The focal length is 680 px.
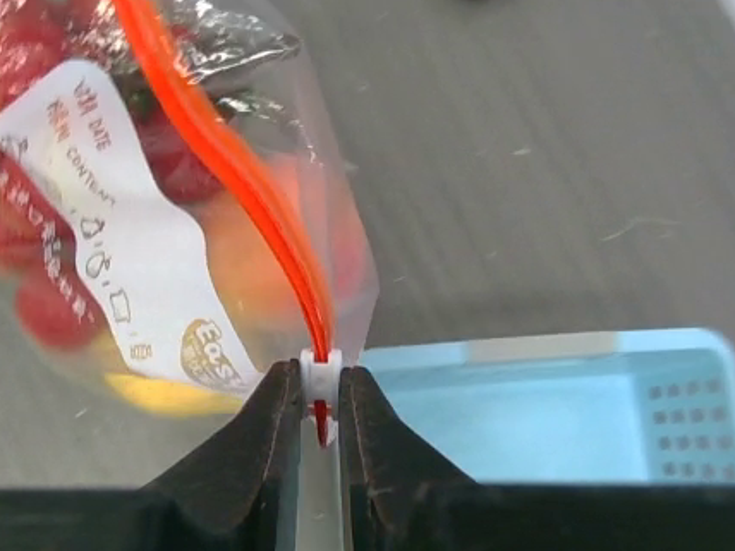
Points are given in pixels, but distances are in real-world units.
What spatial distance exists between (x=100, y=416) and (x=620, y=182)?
36.3 centimetres

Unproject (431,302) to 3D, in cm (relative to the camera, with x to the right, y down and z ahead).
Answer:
(3.9, 1.7, 41.8)

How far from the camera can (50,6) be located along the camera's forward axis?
21.2cm

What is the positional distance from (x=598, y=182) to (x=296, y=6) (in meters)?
0.233

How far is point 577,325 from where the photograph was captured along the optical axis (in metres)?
0.434

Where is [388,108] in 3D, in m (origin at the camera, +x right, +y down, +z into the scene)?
(0.013, -0.108, 0.445)

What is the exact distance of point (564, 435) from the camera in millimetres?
410

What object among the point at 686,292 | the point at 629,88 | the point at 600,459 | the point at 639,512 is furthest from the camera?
the point at 629,88

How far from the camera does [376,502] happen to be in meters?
0.072

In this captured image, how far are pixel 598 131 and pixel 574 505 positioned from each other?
0.475m

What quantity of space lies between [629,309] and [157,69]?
1.168ft

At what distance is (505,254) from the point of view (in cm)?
43.6

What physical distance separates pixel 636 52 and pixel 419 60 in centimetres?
16.1

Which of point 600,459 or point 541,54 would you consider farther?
point 541,54

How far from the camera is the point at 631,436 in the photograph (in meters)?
0.418

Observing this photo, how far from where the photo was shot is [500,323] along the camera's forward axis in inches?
16.69

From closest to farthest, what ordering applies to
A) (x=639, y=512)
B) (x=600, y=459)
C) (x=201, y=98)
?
(x=639, y=512) → (x=201, y=98) → (x=600, y=459)

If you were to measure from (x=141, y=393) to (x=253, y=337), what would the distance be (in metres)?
0.055

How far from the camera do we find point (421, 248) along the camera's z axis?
0.426 meters

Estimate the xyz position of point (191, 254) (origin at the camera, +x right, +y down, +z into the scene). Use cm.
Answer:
(-5.0, -0.6, 18.9)

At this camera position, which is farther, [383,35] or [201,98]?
[383,35]

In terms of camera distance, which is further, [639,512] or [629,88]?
[629,88]

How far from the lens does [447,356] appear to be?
32.4 centimetres
